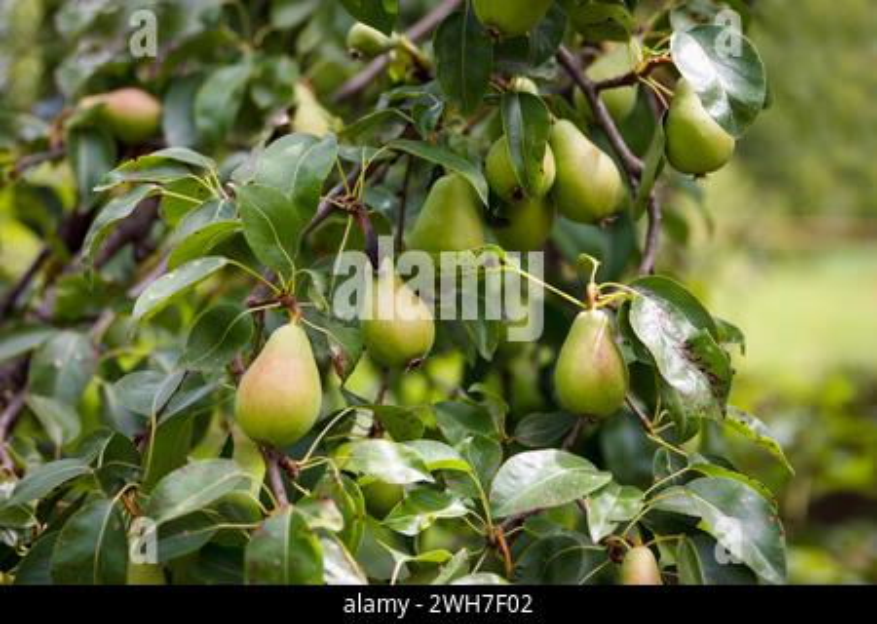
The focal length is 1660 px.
the pear @ (281, 390) width - 2 inches
camera-to-tree branch @ (603, 116) distance - 51 inches
the pear @ (281, 390) end-to-end length - 3 inches
